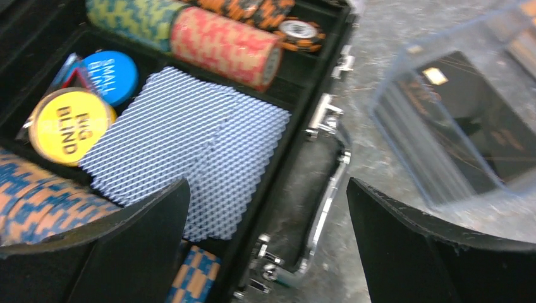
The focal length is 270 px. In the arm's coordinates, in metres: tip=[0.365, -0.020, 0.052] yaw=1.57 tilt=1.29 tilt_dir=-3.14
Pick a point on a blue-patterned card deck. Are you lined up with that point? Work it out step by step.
Blue-patterned card deck: at (189, 138)
Spot straight below the gripper: (268, 186)
Gap right in the picture ~ -0.050 m
Gap up in the picture ~ 0.034 m
Picture right, in the arm's axes = (cos(yaw), sin(yaw)) = (cos(1.57), sin(1.57)) = (0.001, 1.000)
Picture up, in the arm's axes = (-sin(yaw), cos(yaw)) = (-1.000, 0.001)
Move = gap right * picture right + gap up * picture up = -0.050 * (0.001, 1.000) + 0.034 * (-1.000, 0.001) = (-0.034, -0.050) m
Goal = tip + move = (0.365, -0.020) + (-0.034, -0.050) = (0.331, -0.070) m
Length of the move = sqrt((-0.034)**2 + (-0.050)**2) = 0.060 m
Lined up (within 0.02 m)? 0.060 >= 0.02, so no
